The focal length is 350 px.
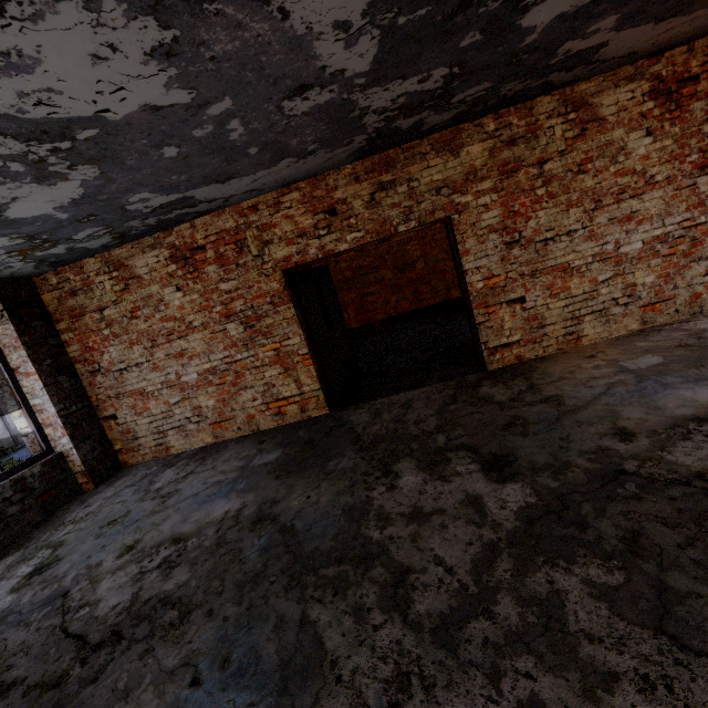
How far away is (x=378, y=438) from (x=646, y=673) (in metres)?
2.81

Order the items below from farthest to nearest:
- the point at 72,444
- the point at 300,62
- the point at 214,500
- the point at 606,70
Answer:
the point at 72,444 → the point at 606,70 → the point at 214,500 → the point at 300,62

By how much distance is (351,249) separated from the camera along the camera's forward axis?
5.03 metres

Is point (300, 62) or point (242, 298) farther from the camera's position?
point (242, 298)

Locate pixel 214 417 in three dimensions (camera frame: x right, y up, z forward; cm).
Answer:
(-219, -99, 554)

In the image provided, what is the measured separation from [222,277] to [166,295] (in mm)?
907

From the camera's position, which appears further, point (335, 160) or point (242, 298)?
point (242, 298)

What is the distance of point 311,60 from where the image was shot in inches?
91.0

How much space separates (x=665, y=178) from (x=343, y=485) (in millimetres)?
5341

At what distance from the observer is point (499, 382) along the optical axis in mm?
4555

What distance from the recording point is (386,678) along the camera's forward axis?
165 cm

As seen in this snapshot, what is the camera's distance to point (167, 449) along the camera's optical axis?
5.72 m

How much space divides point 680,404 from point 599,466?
44.2 inches

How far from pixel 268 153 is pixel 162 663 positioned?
4076mm

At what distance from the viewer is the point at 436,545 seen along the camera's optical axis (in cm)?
231

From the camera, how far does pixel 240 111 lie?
8.65 ft

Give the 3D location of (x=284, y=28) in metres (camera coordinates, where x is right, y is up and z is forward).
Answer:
(-0.38, 1.81, 1.97)

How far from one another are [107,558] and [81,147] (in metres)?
3.51

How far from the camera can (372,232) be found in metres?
4.77

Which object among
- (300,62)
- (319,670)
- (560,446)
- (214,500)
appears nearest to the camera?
(319,670)

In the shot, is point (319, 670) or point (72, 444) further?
point (72, 444)

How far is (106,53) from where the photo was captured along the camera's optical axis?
1.77m

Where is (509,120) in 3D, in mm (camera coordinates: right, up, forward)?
(1917, 2886, 4367)
